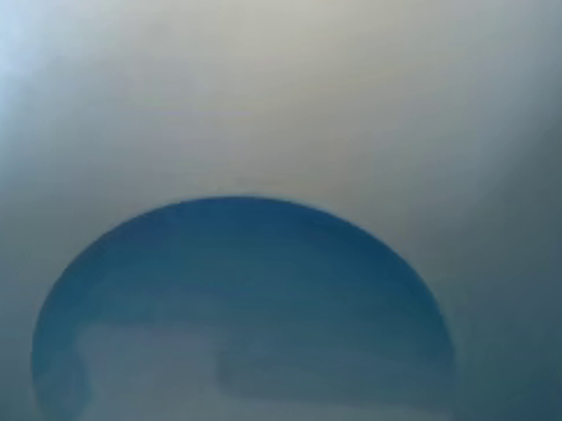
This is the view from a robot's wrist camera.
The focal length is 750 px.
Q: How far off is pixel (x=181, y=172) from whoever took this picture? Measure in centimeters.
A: About 6.9cm from the camera.
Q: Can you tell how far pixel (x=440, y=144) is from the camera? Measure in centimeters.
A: 6.8cm from the camera.
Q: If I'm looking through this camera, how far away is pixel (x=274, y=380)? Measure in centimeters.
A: Pixel (x=274, y=380) sits about 7.8cm away.
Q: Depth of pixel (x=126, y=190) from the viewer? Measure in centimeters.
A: 7.0cm, roughly.
